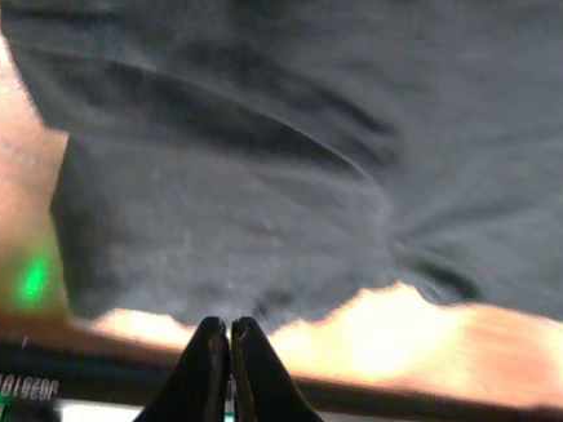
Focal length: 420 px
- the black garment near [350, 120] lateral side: Right.
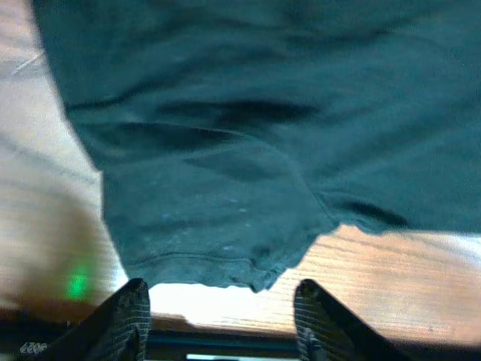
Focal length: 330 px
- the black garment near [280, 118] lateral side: Right.
